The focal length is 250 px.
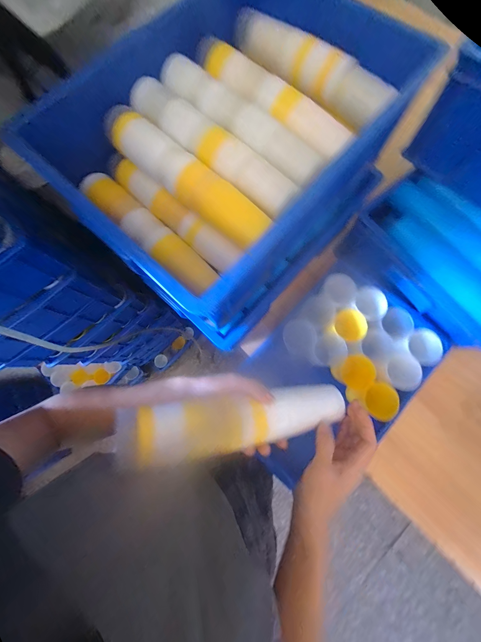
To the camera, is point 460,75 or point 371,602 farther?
point 371,602

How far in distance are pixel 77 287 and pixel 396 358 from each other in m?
0.634

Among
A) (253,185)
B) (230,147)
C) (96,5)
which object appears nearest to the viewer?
(230,147)

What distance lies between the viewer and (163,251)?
360 mm

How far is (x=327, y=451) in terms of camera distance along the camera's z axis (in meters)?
0.316

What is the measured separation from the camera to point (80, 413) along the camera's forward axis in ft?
1.070

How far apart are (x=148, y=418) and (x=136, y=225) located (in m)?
0.278

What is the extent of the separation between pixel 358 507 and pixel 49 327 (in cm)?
142.0

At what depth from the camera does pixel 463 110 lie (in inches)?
14.57

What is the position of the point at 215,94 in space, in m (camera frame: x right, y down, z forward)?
(-0.036, -0.337, 0.347)

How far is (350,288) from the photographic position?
1.640 feet

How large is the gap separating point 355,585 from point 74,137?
1.783m

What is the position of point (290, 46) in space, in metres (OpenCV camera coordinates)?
(0.081, -0.439, 0.369)

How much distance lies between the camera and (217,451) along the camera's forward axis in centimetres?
28.9

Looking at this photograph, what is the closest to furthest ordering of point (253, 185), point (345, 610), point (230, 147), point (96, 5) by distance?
1. point (230, 147)
2. point (253, 185)
3. point (96, 5)
4. point (345, 610)

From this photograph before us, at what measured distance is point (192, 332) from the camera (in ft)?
4.183

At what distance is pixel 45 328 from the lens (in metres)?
0.496

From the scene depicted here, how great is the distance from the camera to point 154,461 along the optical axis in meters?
0.270

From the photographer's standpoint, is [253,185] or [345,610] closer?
[253,185]

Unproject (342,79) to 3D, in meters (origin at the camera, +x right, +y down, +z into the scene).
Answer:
(0.157, -0.372, 0.357)

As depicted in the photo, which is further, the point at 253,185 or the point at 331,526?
the point at 331,526

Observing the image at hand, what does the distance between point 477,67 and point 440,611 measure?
1856mm

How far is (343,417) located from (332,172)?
38.3cm
